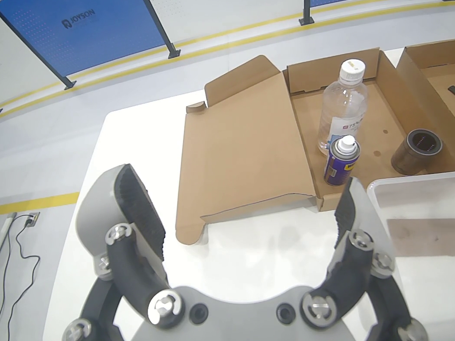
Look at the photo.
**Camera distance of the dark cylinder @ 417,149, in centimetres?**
Approx. 30.9 cm.

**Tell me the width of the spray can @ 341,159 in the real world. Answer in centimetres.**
Approx. 3.9 cm.

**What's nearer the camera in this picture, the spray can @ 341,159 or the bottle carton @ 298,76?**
The spray can.

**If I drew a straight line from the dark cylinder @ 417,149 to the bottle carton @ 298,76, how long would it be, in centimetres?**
Approx. 28.5 cm.

